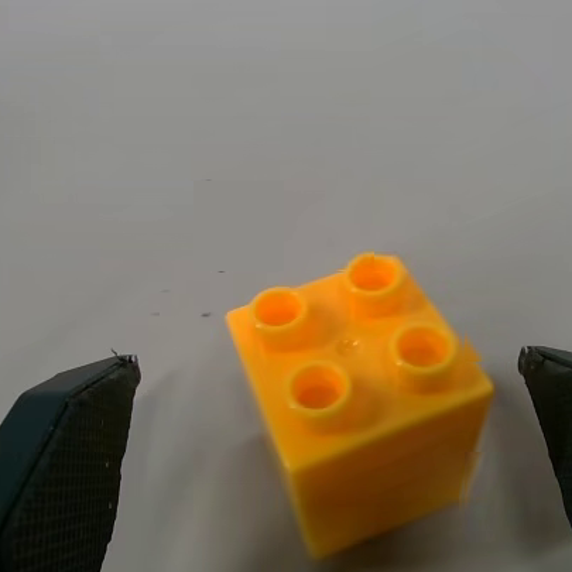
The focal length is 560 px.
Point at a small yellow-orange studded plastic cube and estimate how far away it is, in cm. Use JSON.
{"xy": [358, 397], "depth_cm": 8.2}
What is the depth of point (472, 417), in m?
0.08
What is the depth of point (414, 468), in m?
0.09
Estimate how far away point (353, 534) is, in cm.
9.5
